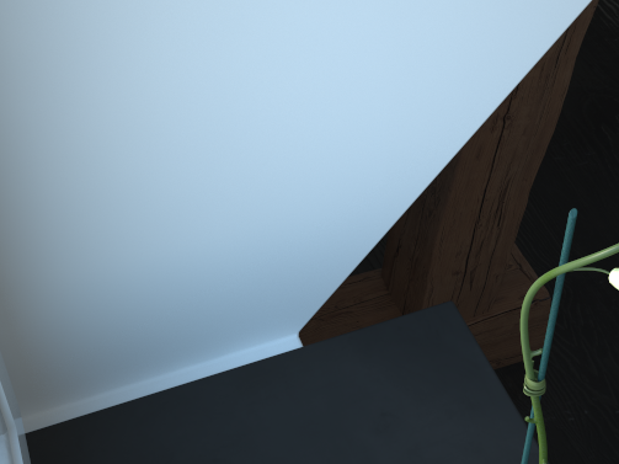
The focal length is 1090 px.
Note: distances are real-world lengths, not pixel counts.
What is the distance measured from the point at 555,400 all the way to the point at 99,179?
1409 millimetres

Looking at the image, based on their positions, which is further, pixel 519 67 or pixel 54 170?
pixel 519 67

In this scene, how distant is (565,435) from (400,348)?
45.5 inches

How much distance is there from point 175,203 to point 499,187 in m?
1.03

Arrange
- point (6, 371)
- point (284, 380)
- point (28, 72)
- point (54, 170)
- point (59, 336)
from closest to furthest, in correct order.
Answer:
point (28, 72), point (54, 170), point (6, 371), point (59, 336), point (284, 380)

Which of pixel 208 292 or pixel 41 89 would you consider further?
pixel 208 292

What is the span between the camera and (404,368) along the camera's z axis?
767 millimetres

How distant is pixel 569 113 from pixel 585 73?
0.17 metres

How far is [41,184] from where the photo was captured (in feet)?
2.04

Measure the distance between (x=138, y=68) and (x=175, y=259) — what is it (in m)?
0.15

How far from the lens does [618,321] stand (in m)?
2.01

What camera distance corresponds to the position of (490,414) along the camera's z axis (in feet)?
2.42

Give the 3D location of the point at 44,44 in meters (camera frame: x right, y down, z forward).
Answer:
(-0.13, -0.09, 0.56)

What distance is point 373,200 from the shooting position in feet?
2.38

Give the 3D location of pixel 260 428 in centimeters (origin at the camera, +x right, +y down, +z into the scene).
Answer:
(-3, 13, 74)

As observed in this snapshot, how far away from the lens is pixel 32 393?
29.1 inches

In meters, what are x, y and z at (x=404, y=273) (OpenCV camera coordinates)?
(0.16, 0.07, 1.79)

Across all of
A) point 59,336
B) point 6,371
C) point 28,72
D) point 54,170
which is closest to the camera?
point 28,72

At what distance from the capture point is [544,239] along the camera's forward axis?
85.1 inches

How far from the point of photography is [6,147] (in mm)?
598

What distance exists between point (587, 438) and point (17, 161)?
1.43m

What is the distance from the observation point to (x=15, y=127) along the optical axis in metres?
0.59
